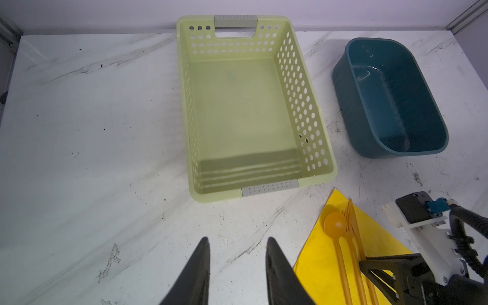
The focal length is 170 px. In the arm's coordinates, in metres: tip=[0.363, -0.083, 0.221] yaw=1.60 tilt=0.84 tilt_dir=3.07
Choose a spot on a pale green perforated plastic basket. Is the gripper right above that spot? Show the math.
Pale green perforated plastic basket: at (304, 87)
Going straight down, the gripper lands at: (225, 231)
Offset right in the picture ≈ 0.131 m
Offset up in the picture ≈ 0.216 m
Picture right, in the arm's axes = (cos(yaw), sin(yaw)) = (cos(1.60), sin(1.60)) = (-0.029, 1.000)
Picture up, in the arm's axes = (-sin(yaw), cos(yaw)) = (-1.000, -0.029)
Move = offset right * picture right + offset up * picture up = 0.131 * (-0.029, 1.000) + 0.216 * (-1.000, -0.029) = (-0.220, 0.125) m
New position = tip + move = (0.363, -0.083) + (-0.220, 0.125) = (0.143, 0.042) m
Distance to move = sqrt((-0.220)^2 + 0.125^2) = 0.253 m
Lined up (within 0.02 m)? 0.253 >= 0.02, so no
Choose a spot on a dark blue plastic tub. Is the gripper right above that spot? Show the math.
Dark blue plastic tub: at (343, 100)
Going straight down, the gripper lands at: (225, 231)
Offset right in the picture ≈ 0.245 m
Offset up in the picture ≈ 0.235 m
Picture right, in the arm's axes = (cos(yaw), sin(yaw)) = (cos(1.60), sin(1.60)) = (-0.029, 1.000)
Picture up, in the arm's axes = (-sin(yaw), cos(yaw)) = (-1.000, -0.029)
Move = offset right * picture right + offset up * picture up = 0.245 * (-0.029, 1.000) + 0.235 * (-1.000, -0.029) = (-0.242, 0.238) m
New position = tip + move = (0.363, -0.083) + (-0.242, 0.238) = (0.121, 0.155) m
Distance to move = sqrt((-0.242)^2 + 0.238^2) = 0.339 m
Lined up (within 0.02 m)? 0.339 >= 0.02, so no
